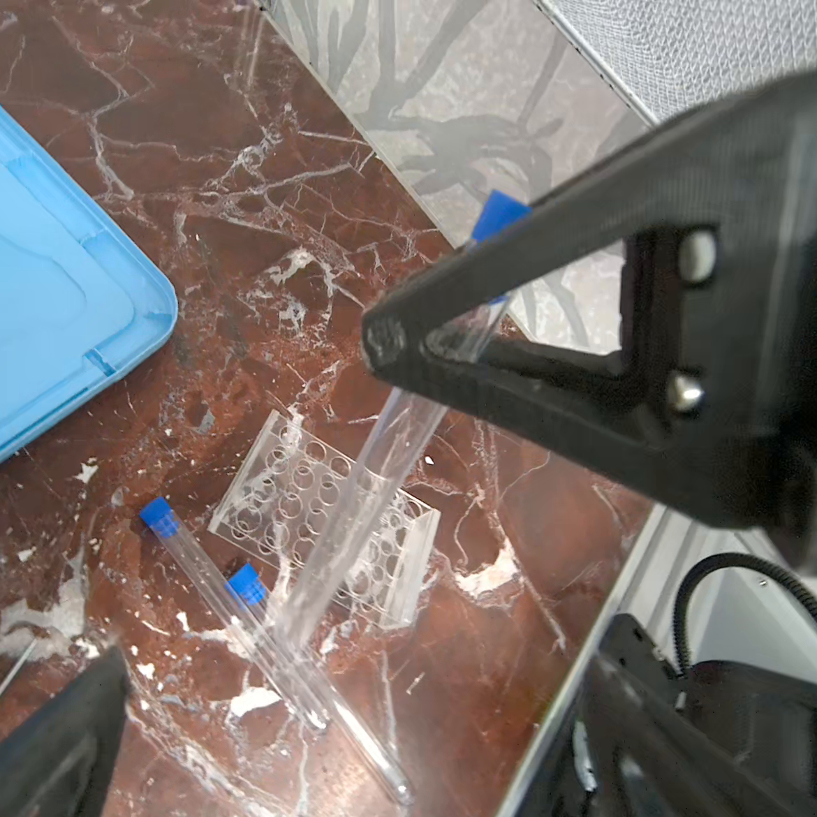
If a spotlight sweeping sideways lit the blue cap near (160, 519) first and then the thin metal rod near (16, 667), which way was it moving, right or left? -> Left.
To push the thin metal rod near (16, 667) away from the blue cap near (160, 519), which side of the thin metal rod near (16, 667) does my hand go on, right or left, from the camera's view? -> Right.
